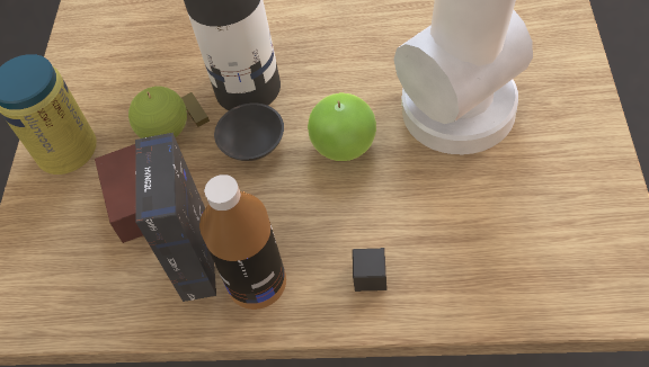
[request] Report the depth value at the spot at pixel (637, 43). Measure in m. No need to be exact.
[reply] 1.90
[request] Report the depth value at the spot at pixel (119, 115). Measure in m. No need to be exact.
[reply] 0.96
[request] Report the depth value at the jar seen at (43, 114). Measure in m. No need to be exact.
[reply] 0.82
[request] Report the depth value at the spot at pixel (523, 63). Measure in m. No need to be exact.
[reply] 0.82
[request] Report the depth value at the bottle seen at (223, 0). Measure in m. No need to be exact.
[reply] 0.78
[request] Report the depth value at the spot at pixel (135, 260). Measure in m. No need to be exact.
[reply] 0.83
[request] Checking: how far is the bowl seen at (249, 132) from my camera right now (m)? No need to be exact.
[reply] 0.92
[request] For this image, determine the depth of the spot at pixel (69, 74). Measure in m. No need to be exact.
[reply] 1.01
